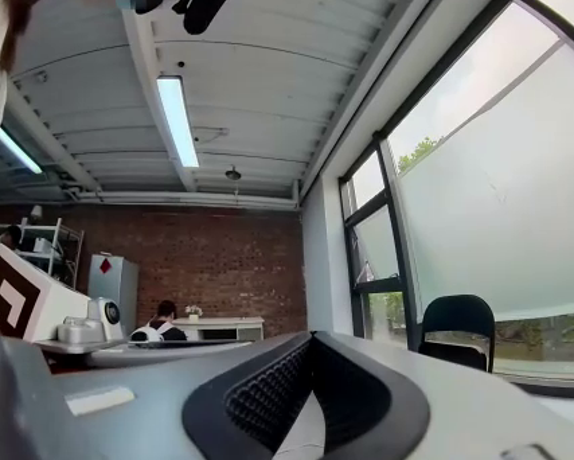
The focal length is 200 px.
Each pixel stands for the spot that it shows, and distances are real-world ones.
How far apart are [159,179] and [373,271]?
3.445 metres

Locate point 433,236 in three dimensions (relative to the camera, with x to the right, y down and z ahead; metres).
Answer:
(1.046, 0.042, 1.231)

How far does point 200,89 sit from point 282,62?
80.6 cm

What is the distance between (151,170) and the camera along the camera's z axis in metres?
2.809

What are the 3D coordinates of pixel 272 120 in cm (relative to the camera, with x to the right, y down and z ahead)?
(-18.3, -119.9, 208.7)

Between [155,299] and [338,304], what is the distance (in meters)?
2.639

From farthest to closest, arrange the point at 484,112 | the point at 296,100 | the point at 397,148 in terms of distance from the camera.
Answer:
1. the point at 296,100
2. the point at 397,148
3. the point at 484,112

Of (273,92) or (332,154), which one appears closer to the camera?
(273,92)

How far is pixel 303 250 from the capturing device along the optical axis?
3.419 meters

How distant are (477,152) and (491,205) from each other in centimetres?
34.0

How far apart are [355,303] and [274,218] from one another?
1972mm

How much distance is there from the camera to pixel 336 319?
6.837 ft

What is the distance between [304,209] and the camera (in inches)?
135.91

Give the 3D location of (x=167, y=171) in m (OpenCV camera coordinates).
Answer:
(-1.840, -0.882, 2.883)

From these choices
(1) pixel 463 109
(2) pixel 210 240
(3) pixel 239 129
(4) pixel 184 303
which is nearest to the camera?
(1) pixel 463 109

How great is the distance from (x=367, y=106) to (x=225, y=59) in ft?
4.211

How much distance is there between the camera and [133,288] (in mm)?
2601

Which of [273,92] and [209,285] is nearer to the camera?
[273,92]

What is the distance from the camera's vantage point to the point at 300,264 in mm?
3343

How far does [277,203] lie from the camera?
3253mm

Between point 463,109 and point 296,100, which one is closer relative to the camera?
point 463,109

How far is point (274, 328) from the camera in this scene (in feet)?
9.708

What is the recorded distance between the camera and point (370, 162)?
7.050ft
